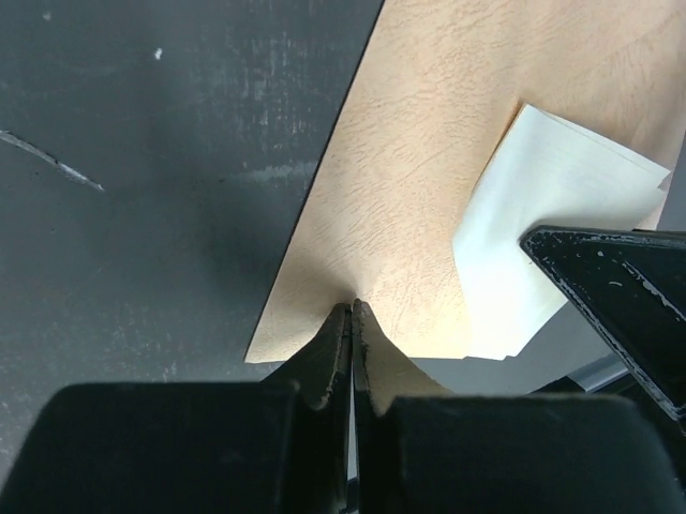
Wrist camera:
<question>Does the end effector need a leftward or rightward shift to align with the thin scratch at 5,136?</question>
<answer>left</answer>
